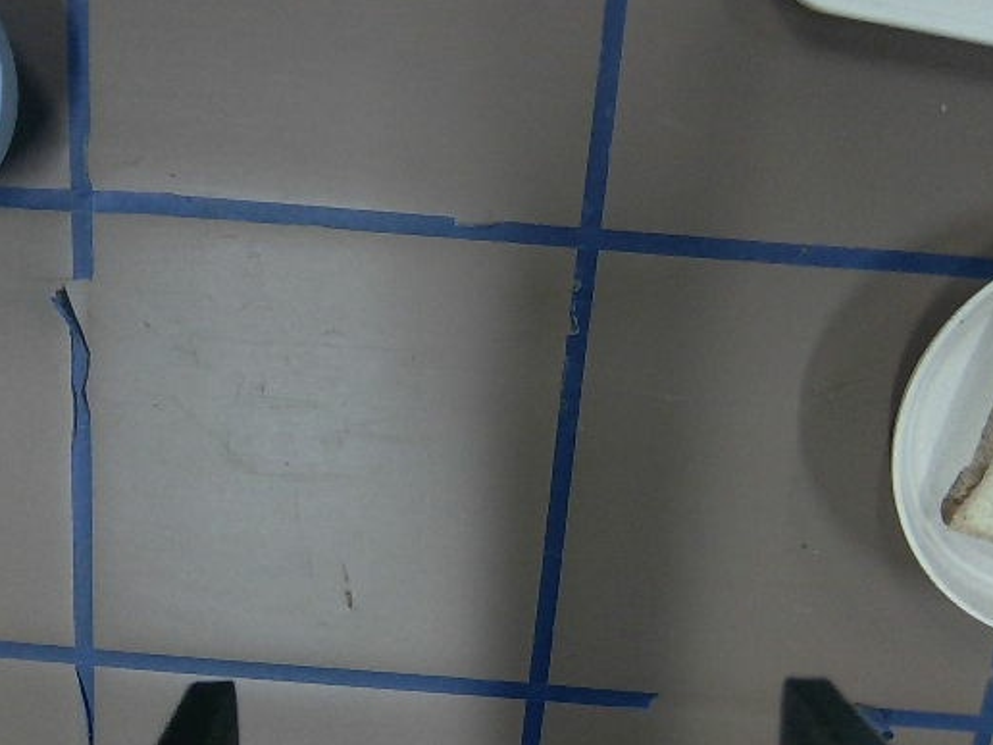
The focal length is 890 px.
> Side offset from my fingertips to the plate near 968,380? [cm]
right by 24.3 cm
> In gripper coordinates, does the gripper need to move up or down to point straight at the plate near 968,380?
up
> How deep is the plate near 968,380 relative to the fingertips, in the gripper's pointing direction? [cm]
about 27.5 cm
